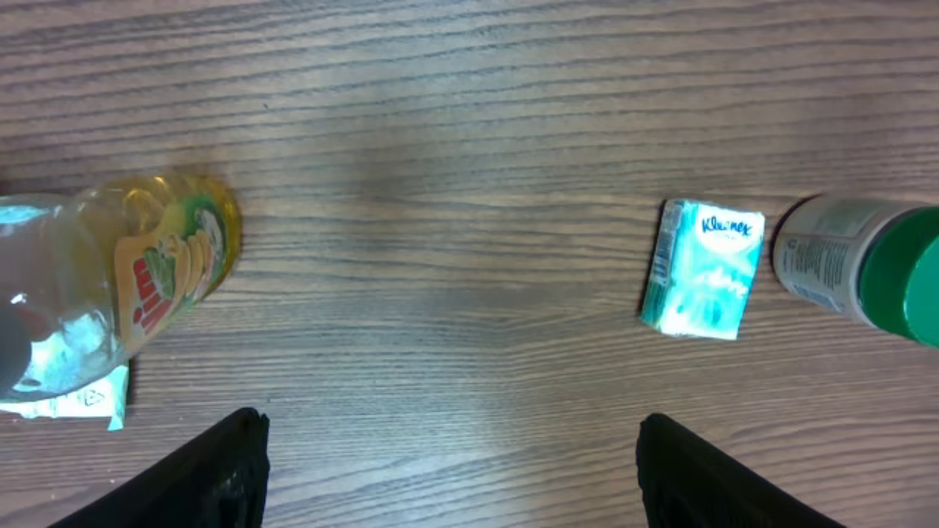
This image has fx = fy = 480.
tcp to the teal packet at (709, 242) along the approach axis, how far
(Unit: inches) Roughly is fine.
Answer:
About 7 in along the axis.
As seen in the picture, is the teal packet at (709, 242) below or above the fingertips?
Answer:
In the picture, the teal packet at (709, 242) is above the fingertips.
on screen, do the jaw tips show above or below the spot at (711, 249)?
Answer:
In the picture, the jaw tips are below the spot at (711, 249).
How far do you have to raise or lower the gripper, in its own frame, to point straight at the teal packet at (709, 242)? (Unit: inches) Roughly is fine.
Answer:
It's 1 in down.
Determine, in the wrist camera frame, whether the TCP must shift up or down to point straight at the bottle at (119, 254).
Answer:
Needs to go up.
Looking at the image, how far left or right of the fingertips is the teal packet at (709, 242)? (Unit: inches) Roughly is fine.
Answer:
Estimate: 5 in to the right.
